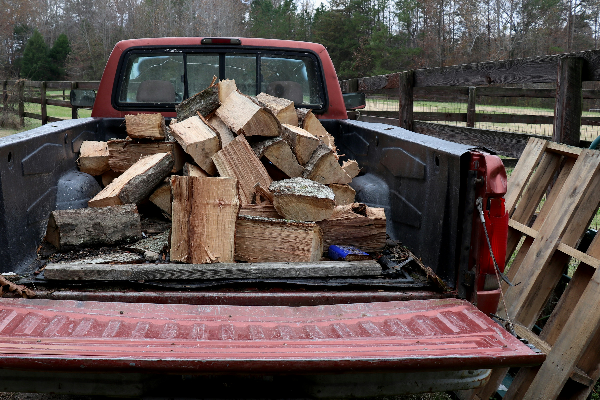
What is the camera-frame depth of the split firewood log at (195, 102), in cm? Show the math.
Edge pixels: (176, 118), (218, 95)
True size across the line of sight ≈ 30.0 cm
Size in the image = √((218 − 176)² + (118 − 95)²) = 48 px
Focal length ≈ 520 px
Depth = focal length × true size / size in the image = 520 × 30.0 / 48 = 325.0 cm
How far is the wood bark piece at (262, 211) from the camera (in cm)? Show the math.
Edge pixels: (238, 213), (281, 217)
True size across the line of sight ≈ 20.7 cm
Size in the image = √((281 − 238)² + (217 − 213)²) = 43 px
Depth = focal length × true size / size in the image = 520 × 20.7 / 43 = 250.3 cm
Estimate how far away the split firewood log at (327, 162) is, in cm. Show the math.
Edge pixels: (303, 177), (351, 177)
True size across the line of sight ≈ 26.4 cm
Size in the image = 351 − 303 = 48 px
Depth = focal length × true size / size in the image = 520 × 26.4 / 48 = 286.0 cm
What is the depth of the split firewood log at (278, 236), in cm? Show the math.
Edge pixels: (234, 239), (323, 239)
True size across the line of sight ≈ 38.2 cm
Size in the image = 323 − 234 = 89 px
Depth = focal length × true size / size in the image = 520 × 38.2 / 89 = 223.2 cm
